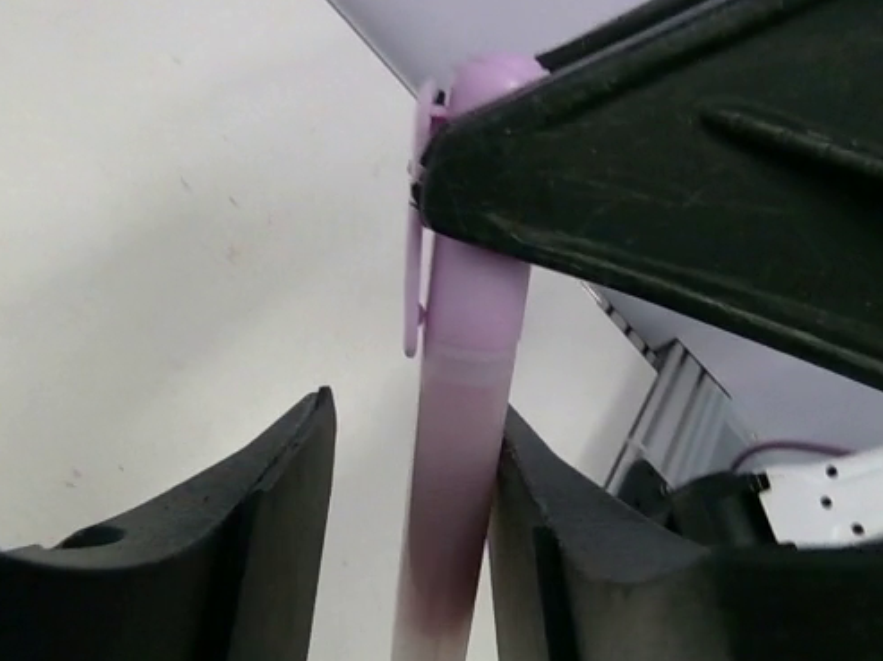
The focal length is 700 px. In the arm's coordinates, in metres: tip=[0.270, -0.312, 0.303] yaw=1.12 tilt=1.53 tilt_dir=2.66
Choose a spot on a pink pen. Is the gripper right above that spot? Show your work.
Pink pen: pixel (477, 292)
Going straight down, the gripper lands at: (408, 412)
Gap right in the picture ≈ -0.020 m, after correcting for the viewing angle (in raw pixels, the point is right of the landing spot)
Gap up in the picture ≈ -0.013 m, after correcting for the viewing angle (in raw pixels, the point is above the landing spot)
Picture right, in the arm's axes = (cos(yaw), sin(yaw)) = (cos(1.12), sin(1.12)) = (0.436, 0.900)
Picture up, in the arm's axes = (-sin(yaw), cos(yaw)) = (-0.900, 0.436)
Move = gap right × picture right + gap up × picture up = -0.020 × (0.436, 0.900) + (-0.013) × (-0.900, 0.436) = (0.003, -0.024) m
Goal = tip + move = (0.270, -0.312) + (0.003, -0.024) = (0.273, -0.336) m
Distance to move = √(0.003² + (-0.024)²) = 0.024 m
Lined up (within 0.02 m)? 0.024 ≥ 0.02, so no
